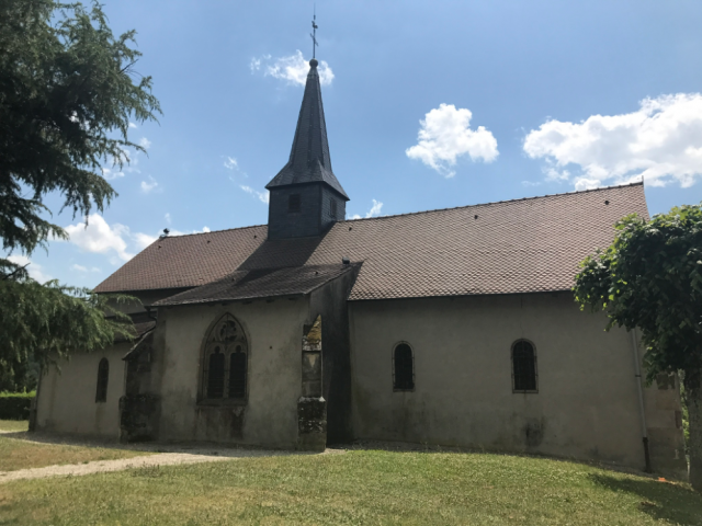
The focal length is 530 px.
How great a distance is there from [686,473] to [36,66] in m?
17.0

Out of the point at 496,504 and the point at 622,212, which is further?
the point at 622,212

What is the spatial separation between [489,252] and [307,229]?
8.45m

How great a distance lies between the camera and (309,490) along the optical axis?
859 centimetres

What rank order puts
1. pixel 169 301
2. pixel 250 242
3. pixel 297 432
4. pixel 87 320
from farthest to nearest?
1. pixel 250 242
2. pixel 169 301
3. pixel 297 432
4. pixel 87 320

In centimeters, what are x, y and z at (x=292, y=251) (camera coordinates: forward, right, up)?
(2247, -250, 49)

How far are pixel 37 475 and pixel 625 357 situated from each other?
14.8 metres

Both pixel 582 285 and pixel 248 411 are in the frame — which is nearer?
pixel 582 285

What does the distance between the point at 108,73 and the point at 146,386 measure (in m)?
12.3

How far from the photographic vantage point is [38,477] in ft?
33.3

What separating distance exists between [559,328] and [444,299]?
357 cm

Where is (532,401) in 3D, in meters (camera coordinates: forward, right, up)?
(15.60, 5.38, -4.11)

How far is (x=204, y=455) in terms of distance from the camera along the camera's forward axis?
45.2ft

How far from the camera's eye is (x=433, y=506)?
7.75 metres

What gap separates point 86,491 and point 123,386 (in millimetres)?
11411

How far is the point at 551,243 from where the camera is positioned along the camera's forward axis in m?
18.1

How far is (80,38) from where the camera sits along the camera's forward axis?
26.5 feet

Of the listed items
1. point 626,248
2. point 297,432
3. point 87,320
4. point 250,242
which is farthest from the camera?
point 250,242

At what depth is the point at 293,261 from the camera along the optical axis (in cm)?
2159

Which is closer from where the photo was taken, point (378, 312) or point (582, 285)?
point (582, 285)

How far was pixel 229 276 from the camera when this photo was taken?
2131 centimetres

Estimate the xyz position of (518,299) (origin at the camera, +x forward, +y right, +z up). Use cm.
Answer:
(1636, 520, -114)

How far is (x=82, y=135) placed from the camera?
830 centimetres
